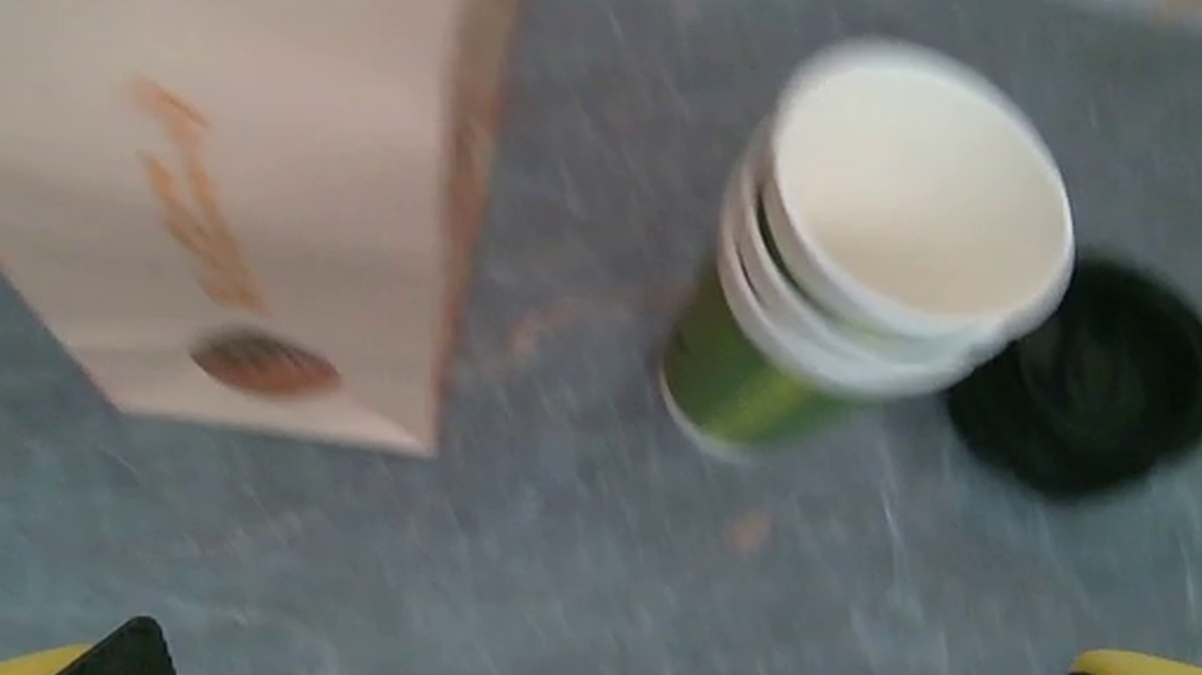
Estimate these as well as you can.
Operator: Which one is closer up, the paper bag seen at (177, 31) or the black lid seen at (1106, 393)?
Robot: The paper bag is closer to the camera.
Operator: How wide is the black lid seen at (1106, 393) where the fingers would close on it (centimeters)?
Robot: 6.8 centimeters wide.
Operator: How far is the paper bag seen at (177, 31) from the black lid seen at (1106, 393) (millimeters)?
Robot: Roughly 363 millimeters in a straight line.
